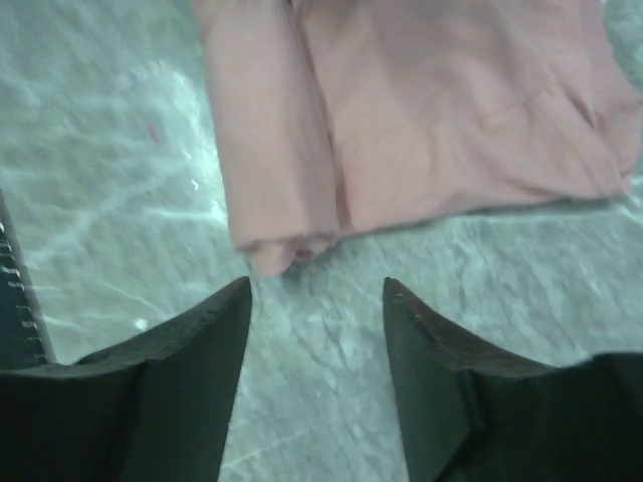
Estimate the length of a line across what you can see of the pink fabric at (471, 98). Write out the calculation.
Real size ≈ 26.9 cm
Edges: (217, 139), (621, 74)
Apparent size = √((621 − 217)² + (139 − 74)²) = 409 px
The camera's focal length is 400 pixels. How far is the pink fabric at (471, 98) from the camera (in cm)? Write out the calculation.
Distance from the camera = focal length × real size ÷ apparent size = 400 × 26.9 ÷ 409 = 26.3 cm
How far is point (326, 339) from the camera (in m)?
0.274
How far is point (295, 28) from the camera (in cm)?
26.0
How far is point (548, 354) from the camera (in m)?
0.261
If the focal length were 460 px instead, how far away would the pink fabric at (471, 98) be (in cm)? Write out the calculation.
Distance from the camera = focal length × real size ÷ apparent size = 460 × 26.9 ÷ 409 = 30.3 cm
